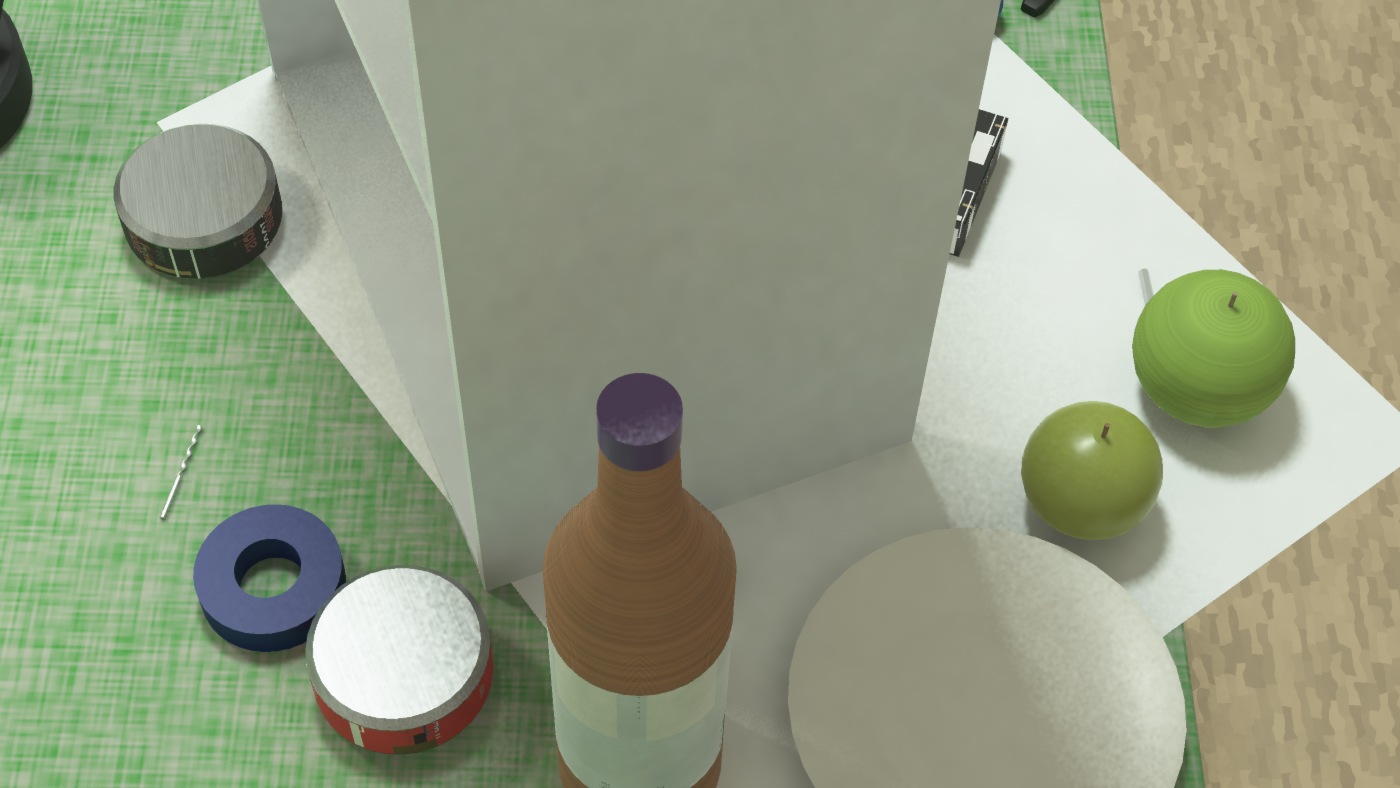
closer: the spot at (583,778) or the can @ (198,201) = the spot at (583,778)
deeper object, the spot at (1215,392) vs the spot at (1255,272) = the spot at (1255,272)
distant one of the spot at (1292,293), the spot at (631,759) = the spot at (1292,293)
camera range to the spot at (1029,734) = 99.2 centimetres
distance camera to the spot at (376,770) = 97.9 centimetres
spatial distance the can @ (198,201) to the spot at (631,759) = 41.2 centimetres
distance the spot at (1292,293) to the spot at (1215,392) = 127.8 centimetres
